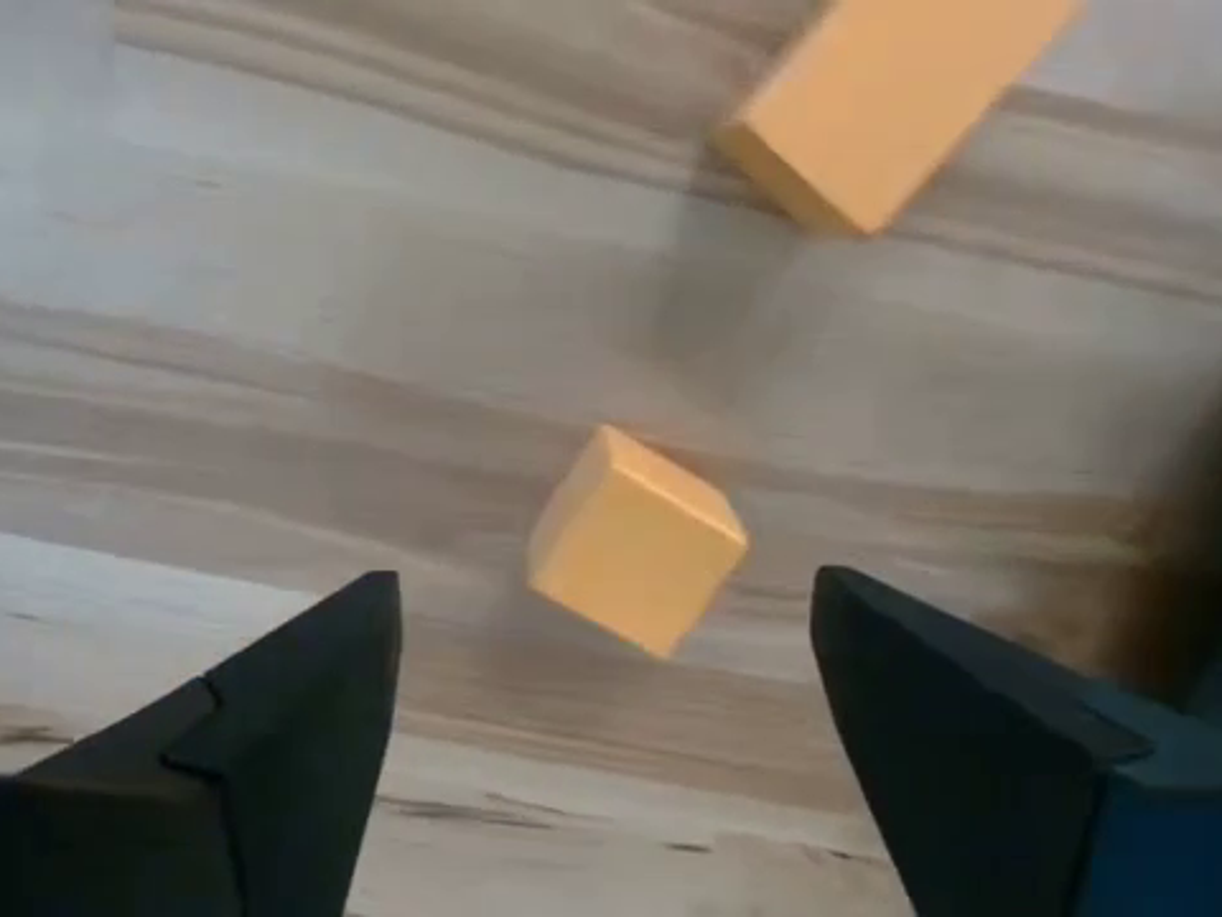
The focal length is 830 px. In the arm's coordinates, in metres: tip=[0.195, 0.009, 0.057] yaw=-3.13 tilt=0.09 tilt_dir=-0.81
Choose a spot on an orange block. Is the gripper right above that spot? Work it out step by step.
Orange block: pixel (637, 546)
Where the gripper would land: (612, 494)
Error right in the image ~ 0.005 m
Error up in the image ~ -0.009 m
Image right, in the arm's axes = (cos(yaw), sin(yaw)) = (cos(-3.13), sin(-3.13)) = (-1.000, -0.012)
Image up, in the arm's axes = (-sin(yaw), cos(yaw)) = (0.012, -1.000)
Move = error right * image right + error up * image up = 0.005 * (-1.000, -0.012) + (-0.009) * (0.012, -1.000) = (-0.005, 0.009) m
New position = tip + move = (0.195, 0.009) + (-0.005, 0.009) = (0.190, 0.018) m
Length of the move = sqrt((-0.005)**2 + 0.009**2) = 0.010 m
Lined up (within 0.02 m)? 0.010 < 0.02, so yes
